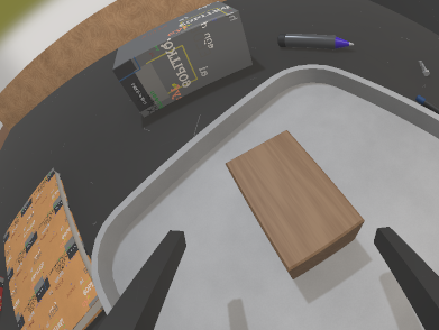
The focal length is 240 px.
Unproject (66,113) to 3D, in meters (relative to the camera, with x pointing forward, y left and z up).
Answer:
(0.403, 0.308, 0.097)

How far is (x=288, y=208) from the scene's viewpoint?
116 millimetres

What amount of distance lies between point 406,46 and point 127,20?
23.12 inches

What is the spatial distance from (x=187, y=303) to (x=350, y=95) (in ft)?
0.724

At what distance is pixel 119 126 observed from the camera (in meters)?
0.292

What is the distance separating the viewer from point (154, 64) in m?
0.236

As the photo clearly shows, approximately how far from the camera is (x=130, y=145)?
0.259m

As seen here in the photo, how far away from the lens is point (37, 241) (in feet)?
0.684

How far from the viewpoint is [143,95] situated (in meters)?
0.260

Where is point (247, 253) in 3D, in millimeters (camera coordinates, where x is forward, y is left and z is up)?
(145, -17, -57)

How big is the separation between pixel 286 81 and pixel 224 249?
0.165m

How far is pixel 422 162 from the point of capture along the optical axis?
5.15 inches

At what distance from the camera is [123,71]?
0.753ft

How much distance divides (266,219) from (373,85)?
0.153 metres

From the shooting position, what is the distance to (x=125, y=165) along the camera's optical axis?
0.792 feet

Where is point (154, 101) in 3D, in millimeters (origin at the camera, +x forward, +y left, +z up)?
(269, 79, 74)

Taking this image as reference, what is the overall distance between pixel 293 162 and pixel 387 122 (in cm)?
10.7
